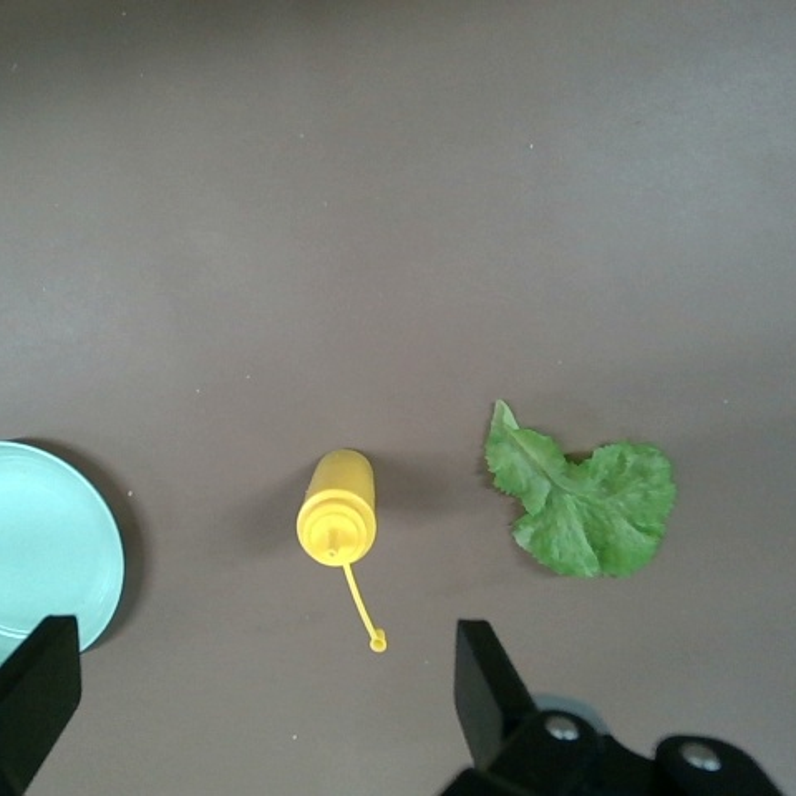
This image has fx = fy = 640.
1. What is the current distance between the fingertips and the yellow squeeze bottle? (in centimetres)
About 21.3 cm.
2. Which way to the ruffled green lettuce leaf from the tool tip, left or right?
Right.
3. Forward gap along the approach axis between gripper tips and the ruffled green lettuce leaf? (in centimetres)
About 32.8 cm.
